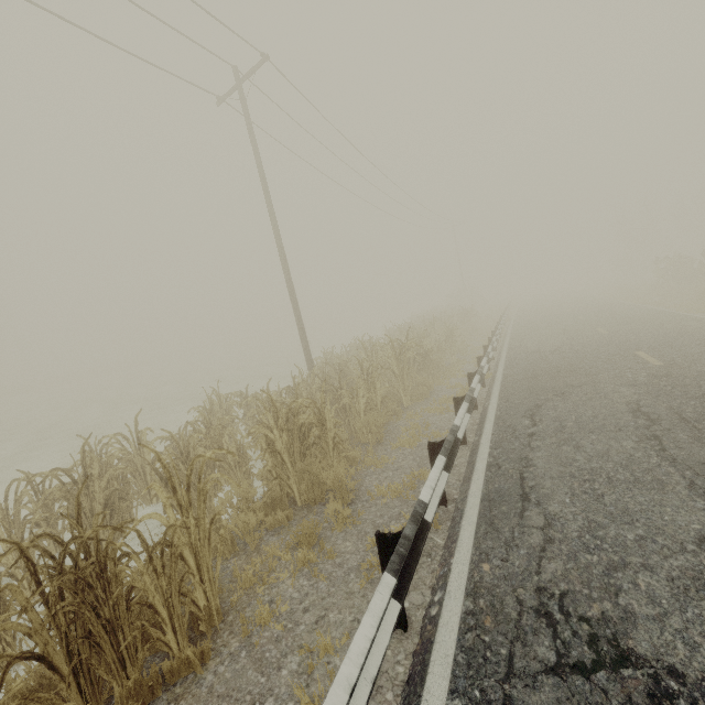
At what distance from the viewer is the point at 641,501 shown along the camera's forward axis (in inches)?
151

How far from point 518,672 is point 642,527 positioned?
206 centimetres

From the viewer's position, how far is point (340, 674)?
181cm

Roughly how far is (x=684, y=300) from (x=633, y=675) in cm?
2667

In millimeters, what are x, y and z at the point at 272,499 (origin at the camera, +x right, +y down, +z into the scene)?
(-1234, 2272, 5445)

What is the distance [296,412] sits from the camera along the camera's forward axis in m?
5.65

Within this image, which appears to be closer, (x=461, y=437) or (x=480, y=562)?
(x=480, y=562)

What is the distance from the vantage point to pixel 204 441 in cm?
646

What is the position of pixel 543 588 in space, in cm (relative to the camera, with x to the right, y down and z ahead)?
(164, 203, 303)

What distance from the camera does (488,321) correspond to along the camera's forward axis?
2859 cm

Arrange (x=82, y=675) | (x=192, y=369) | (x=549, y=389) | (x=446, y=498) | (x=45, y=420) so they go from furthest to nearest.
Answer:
(x=192, y=369), (x=45, y=420), (x=549, y=389), (x=446, y=498), (x=82, y=675)

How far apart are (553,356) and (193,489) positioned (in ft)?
36.3

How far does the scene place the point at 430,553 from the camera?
12.9ft

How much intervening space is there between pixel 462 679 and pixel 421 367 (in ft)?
33.8

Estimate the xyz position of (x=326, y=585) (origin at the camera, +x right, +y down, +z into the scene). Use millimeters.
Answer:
(-278, 2503, 3787)

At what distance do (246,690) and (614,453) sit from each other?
16.8 feet

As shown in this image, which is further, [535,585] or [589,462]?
[589,462]

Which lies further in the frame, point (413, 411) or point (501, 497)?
point (413, 411)

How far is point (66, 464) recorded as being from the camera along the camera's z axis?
1216cm

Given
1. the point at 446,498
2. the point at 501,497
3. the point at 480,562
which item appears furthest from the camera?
the point at 446,498

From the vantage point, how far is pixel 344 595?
11.8ft
